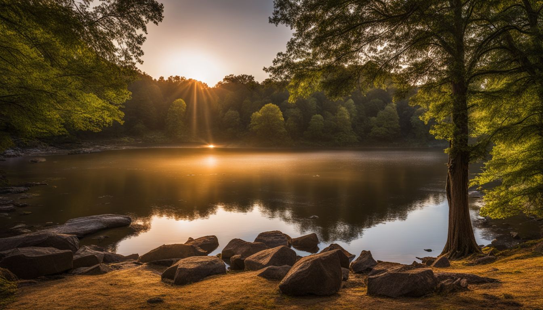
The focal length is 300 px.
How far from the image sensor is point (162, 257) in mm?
10227

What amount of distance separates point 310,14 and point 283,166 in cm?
3655

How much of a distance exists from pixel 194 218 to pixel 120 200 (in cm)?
795

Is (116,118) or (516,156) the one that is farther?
(116,118)

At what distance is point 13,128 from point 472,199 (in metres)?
32.2

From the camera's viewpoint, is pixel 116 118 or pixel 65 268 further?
pixel 116 118

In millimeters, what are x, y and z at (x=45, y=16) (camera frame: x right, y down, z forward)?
(-6758, -4156, 9016)

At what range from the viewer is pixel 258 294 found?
5.90 meters

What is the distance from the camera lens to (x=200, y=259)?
26.8 ft

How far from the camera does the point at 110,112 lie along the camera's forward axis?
1703 centimetres

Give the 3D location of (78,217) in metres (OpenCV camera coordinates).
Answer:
(-11.16, 3.62, 17.45)

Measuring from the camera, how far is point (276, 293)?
590cm

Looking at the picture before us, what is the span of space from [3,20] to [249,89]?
26.9ft

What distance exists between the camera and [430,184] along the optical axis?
31.1 m

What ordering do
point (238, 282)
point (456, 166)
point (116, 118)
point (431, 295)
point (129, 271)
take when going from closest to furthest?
point (431, 295) < point (238, 282) < point (129, 271) < point (456, 166) < point (116, 118)

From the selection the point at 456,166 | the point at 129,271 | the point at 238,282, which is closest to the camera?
the point at 238,282

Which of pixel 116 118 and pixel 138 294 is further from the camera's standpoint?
pixel 116 118

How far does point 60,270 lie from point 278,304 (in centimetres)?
576

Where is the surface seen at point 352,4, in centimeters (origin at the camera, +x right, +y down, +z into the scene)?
(264, -493, 986)

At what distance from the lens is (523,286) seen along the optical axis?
5.50 metres

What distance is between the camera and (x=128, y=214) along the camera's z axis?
1917 centimetres

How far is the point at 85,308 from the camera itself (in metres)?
5.20

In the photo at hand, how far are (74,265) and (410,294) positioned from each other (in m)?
8.45
